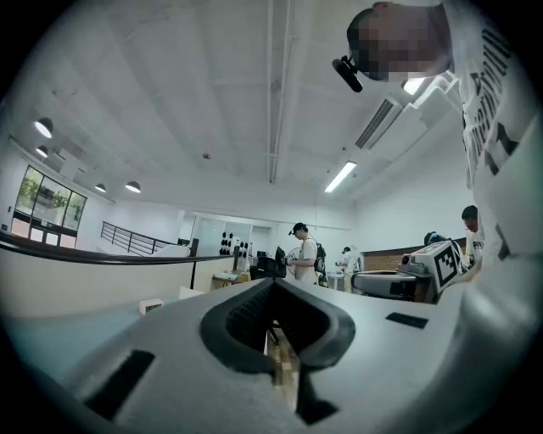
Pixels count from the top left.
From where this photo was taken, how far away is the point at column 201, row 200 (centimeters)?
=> I'd estimate 388.9 cm.
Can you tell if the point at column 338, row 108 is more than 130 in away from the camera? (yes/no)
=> No.
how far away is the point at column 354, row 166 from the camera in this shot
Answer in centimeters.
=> 212.0 cm from the camera.
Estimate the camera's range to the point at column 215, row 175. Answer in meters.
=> It's 4.089 m away.
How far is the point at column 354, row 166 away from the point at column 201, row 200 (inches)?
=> Approximately 168.0 in.
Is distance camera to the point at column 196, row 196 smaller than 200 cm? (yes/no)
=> No.
